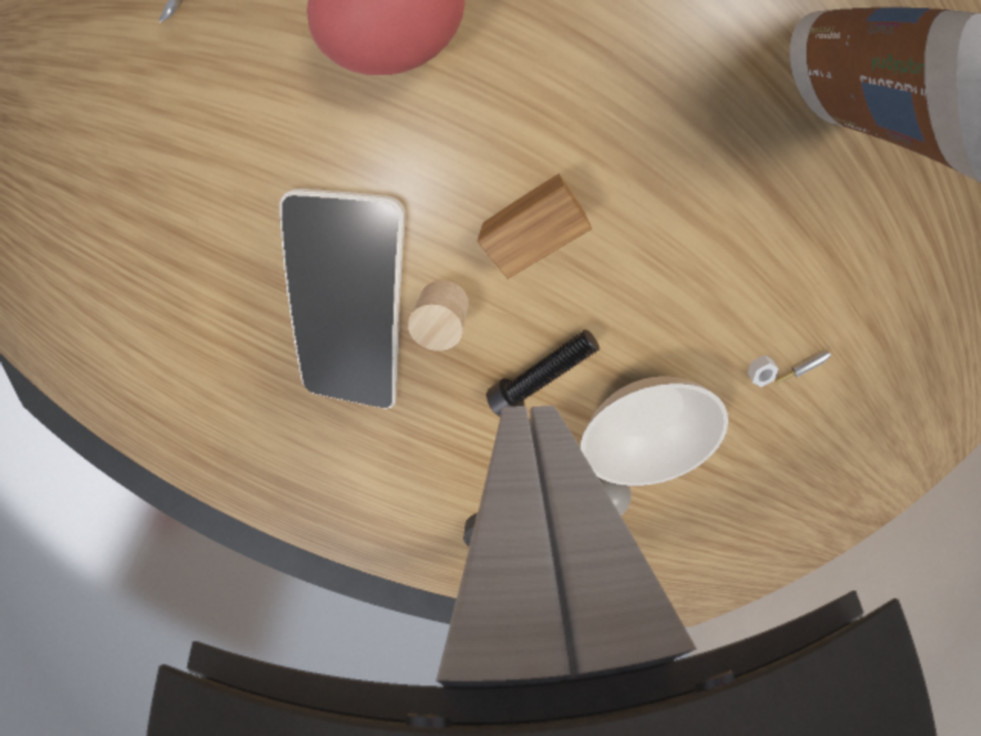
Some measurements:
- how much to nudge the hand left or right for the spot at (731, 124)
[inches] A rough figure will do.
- right 5 in
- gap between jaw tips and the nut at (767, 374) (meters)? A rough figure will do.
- 0.25 m
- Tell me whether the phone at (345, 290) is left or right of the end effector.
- left
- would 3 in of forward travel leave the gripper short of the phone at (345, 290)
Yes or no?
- yes
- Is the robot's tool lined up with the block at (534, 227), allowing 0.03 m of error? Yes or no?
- yes
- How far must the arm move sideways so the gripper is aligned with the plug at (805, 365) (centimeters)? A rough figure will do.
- right 23 cm
